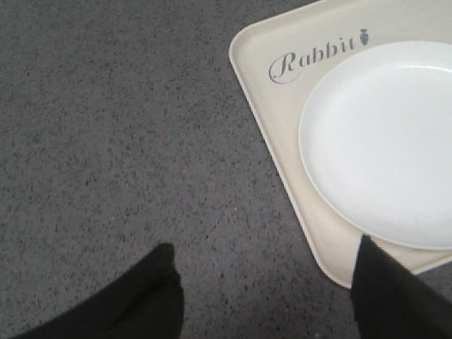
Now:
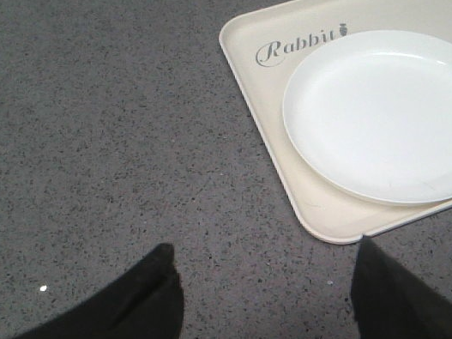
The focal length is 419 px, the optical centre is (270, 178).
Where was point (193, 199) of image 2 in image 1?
[207, 237]
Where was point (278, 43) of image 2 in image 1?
[293, 55]
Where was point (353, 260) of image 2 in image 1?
hidden
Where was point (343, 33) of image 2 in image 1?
[364, 42]
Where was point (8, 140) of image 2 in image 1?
[15, 173]
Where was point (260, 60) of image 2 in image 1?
[273, 76]
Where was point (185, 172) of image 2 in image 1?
[198, 207]
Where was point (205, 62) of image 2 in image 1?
[215, 79]
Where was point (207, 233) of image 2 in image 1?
[222, 276]
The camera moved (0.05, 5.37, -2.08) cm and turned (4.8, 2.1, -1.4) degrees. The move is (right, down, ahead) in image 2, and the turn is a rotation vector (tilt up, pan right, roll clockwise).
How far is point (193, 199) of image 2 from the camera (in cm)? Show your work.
Same point in image 1: (207, 237)
Lens distortion: small
Corrected for the turn = (207, 237) rotated by (-4.8, -2.1, 1.4) degrees = (188, 272)
Disparity in y = 272 − 199 = 73 px
Pixels from centre = 272 − 178 = 94 px
Depth = (focal length × move down − pixels from centre × move ahead) / disparity = (419 × 5.37 − 94 × (-2.08)) / 73 = (2250.03 − (-195.52)) / 73 = 2445.55 / 73 = 33.5 cm
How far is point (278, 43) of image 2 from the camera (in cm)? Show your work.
Same point in image 1: (293, 55)
Lens distortion: small
Corrected for the turn = (293, 55) rotated by (-4.8, -2.1, 1.4) degrees = (280, 93)
Disparity in y = 93 − 43 = 50 px
Pixels from centre = 93 − 178 = -85 px
Depth = (focal length × move down − pixels from centre × move ahead) / disparity = (419 × 5.37 − (-85) × (-2.08)) / 50 = (2250.03 − 176.8) / 50 = 2073.23 / 50 = 41.5 cm
